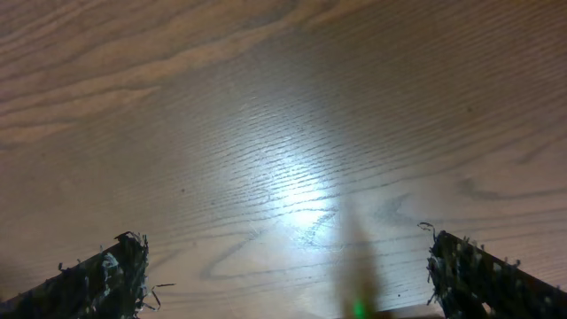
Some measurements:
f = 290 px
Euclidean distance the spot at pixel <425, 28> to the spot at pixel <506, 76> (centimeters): 8
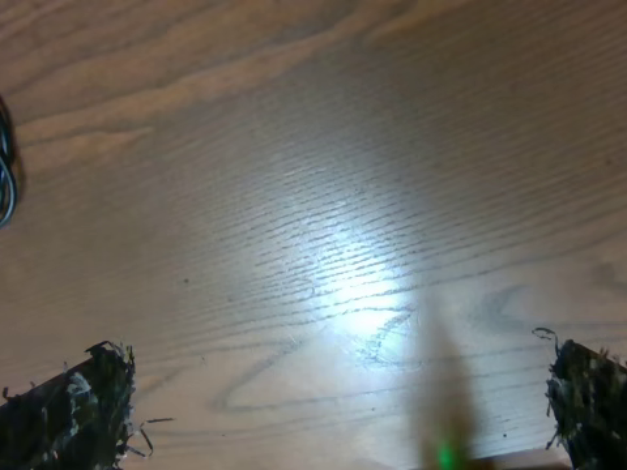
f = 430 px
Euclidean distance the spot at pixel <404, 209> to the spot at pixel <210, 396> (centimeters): 23
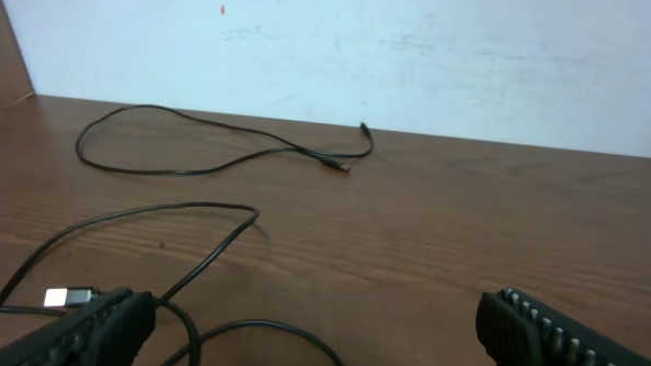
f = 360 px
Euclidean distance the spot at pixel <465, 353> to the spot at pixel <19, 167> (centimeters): 53
